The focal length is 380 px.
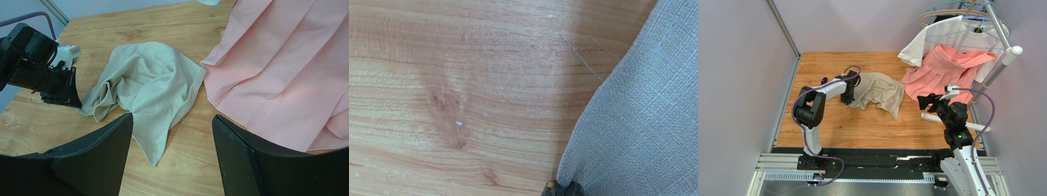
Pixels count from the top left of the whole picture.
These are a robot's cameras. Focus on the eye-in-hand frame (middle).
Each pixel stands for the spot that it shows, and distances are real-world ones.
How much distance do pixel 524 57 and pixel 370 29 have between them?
53 millimetres

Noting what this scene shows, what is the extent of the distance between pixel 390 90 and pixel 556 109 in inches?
2.42

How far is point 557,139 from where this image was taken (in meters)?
0.14

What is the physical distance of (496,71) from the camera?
0.429 ft

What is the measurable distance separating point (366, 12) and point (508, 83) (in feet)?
0.17

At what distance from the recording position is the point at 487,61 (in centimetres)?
13.0

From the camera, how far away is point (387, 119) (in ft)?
0.50

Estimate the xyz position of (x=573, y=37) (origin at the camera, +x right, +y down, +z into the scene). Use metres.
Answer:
(0.016, -0.018, 0.119)

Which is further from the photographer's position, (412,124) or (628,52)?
(412,124)

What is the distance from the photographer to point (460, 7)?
0.409ft

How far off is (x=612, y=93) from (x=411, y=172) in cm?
9.0

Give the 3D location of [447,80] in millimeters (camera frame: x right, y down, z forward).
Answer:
(-26, -6, 137)

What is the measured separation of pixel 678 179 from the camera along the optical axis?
0.13 meters

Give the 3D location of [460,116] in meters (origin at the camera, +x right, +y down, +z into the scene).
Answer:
(-0.022, 0.007, 0.143)

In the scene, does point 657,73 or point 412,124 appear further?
point 412,124

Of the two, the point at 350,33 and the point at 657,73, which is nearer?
the point at 657,73

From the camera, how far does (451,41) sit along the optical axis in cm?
13.0

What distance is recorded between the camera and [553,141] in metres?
0.14

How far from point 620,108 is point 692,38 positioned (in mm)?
32

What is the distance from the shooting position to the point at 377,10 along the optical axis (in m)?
0.13

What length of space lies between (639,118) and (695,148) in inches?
0.87
